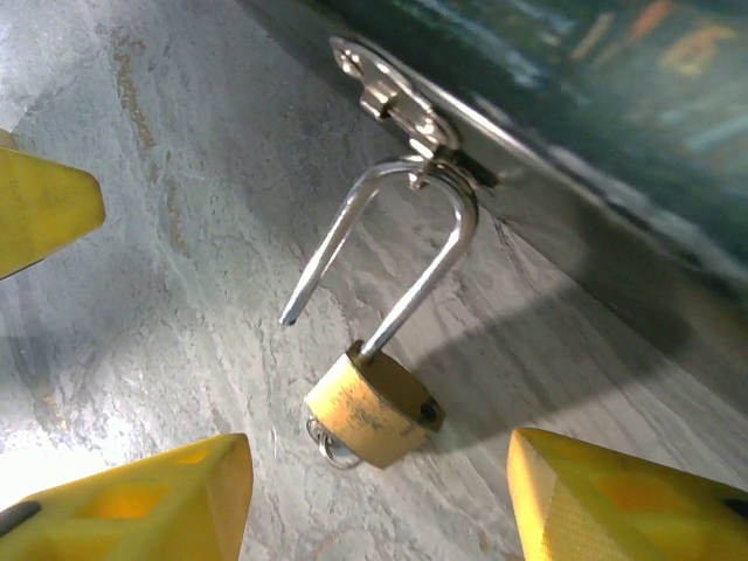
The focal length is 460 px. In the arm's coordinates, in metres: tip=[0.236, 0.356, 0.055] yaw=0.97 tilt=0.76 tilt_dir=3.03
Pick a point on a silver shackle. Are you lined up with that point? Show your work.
Silver shackle: at (440, 174)
Where the gripper would land if lowered straight down: (413, 441)
Offset right in the picture ≈ 0.022 m
Offset up in the picture ≈ 0.047 m
Picture right, in the arm's axes = (cos(yaw), sin(yaw)) = (cos(0.97), sin(0.97)) = (0.565, 0.825)
Picture up, in the arm's axes = (-sin(yaw), cos(yaw)) = (-0.825, 0.565)
Move = offset right · picture right + offset up · picture up = 0.022 · (0.565, 0.825) + 0.047 · (-0.825, 0.565) = (-0.026, 0.045) m
Goal = tip + move = (0.236, 0.356) + (-0.026, 0.045) = (0.210, 0.401) m
Length of the move = √((-0.026)² + 0.045²) = 0.052 m
Lined up (within 0.02 m)? 0.052 ≥ 0.02, so no
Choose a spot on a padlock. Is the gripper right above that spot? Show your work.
Padlock: at (372, 409)
Where the gripper would land if lowered straight down: (413, 441)
Offset right in the picture ≈ -0.009 m
Offset up in the picture ≈ 0.007 m
Picture right, in the arm's axes = (cos(yaw), sin(yaw)) = (cos(0.97), sin(0.97)) = (0.565, 0.825)
Picture up, in the arm's axes = (-sin(yaw), cos(yaw)) = (-0.825, 0.565)
Move = offset right · picture right + offset up · picture up = -0.009 · (0.565, 0.825) + 0.007 · (-0.825, 0.565) = (-0.011, -0.003) m
Goal = tip + move = (0.236, 0.356) + (-0.011, -0.003) = (0.225, 0.353) m
Length of the move = √((-0.011)² + (-0.003)²) = 0.011 m
Lined up (within 0.02 m)? 0.011 < 0.02, so yes
